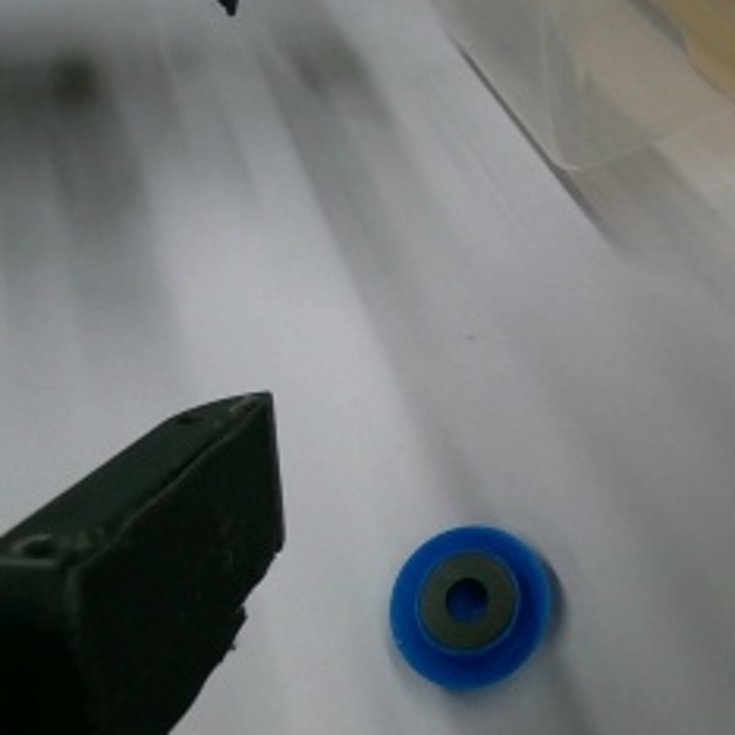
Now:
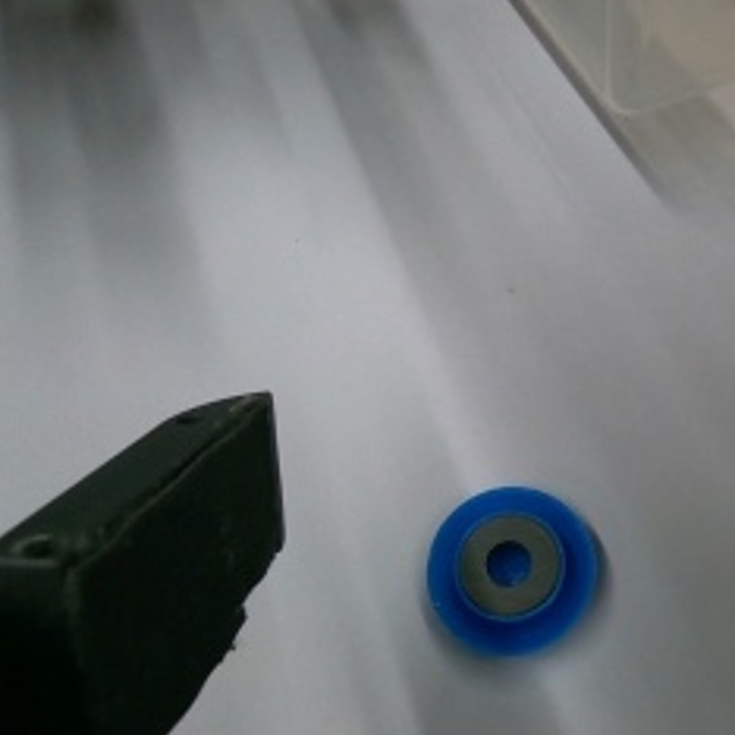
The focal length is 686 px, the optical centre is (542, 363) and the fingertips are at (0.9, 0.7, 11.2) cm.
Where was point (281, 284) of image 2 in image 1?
[252, 339]
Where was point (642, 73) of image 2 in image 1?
[592, 128]
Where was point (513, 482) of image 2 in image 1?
[471, 522]
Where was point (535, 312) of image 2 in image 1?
[494, 358]
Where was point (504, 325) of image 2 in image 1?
[463, 371]
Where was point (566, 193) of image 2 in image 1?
[523, 243]
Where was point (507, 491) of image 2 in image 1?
[465, 531]
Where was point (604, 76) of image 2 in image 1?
[550, 135]
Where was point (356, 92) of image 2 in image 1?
[323, 153]
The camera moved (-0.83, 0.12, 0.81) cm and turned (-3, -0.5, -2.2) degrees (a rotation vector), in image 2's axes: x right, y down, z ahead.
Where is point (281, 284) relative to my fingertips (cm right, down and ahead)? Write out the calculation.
Same point in image 1: (252, 339)
Lens distortion: small
Corrected for the turn = (252, 339) rotated by (3, 0.5, 2.2) degrees = (260, 292)
Disparity in x = 260 - 281 = -21 px
Pixels from centre = 260 - 542 = -282 px
Depth = (focal length × move right - pixels from centre × move ahead) / disparity = (686 × (-0.83) - (-282) × 0.81) / (-21) = (-569.38 - (-228.42)) / (-21) = -340.96 / (-21) = 16.2 cm
Right of the camera = (x - centre x) × depth / focal length = (281 - 542) × 16.2 / 686 = -6.2 cm
Down from the camera = (y - centre y) × depth / focal length = (284 - 363) × 16.2 / 686 = -1.9 cm
Offset = (right, down, depth) - fingertips = (-6.2, -1.9, 16.2) - (0.9, 0.7, 11.2) = (-7.1, -2.6, 5.0) cm
Between the fingers? no
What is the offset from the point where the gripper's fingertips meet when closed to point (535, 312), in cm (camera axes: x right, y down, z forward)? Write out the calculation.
Same point in image 1: (494, 358)
Lens distortion: small
Corrected for the turn = (494, 358) rotated by (3, 0.5, 2.2) degrees = (501, 320)
Disparity in x = 501 - 535 = -34 px
Pixels from centre = 501 - 542 = -41 px
Depth = (focal length × move right - pixels from centre × move ahead) / disparity = (686 × (-0.83) - (-41) × 0.81) / (-34) = (-569.38 - (-33.21)) / (-34) = -536.17 / (-34) = 15.8 cm
Right of the camera = (x - centre x) × depth / focal length = (535 - 542) × 15.8 / 686 = -0.2 cm
Down from the camera = (y - centre y) × depth / focal length = (312 - 363) × 15.8 / 686 = -1.2 cm
Offset = (right, down, depth) - fingertips = (-0.2, -1.2, 15.8) - (0.9, 0.7, 11.2) = (-1.1, -1.9, 4.6) cm
Between the fingers? no
